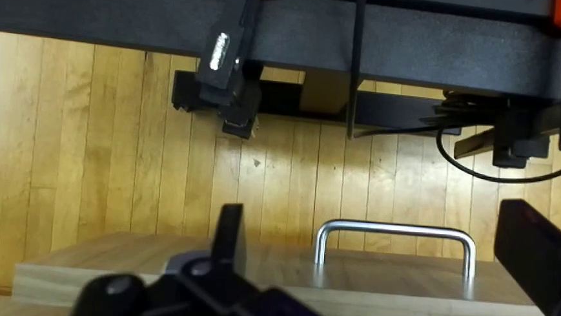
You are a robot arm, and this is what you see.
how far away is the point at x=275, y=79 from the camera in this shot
105.8 cm
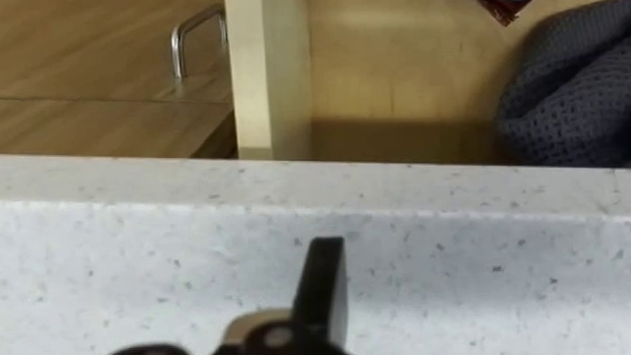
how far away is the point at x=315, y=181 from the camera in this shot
22.3 cm
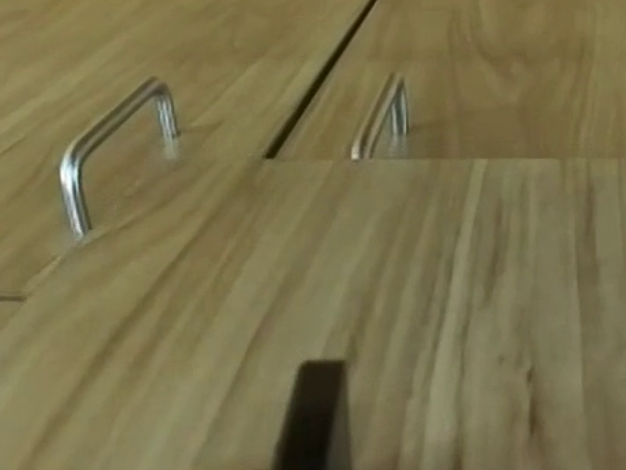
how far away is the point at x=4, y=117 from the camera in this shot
52.1 cm
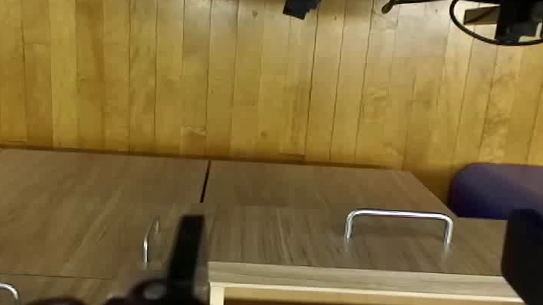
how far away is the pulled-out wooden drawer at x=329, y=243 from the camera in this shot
53.9 cm
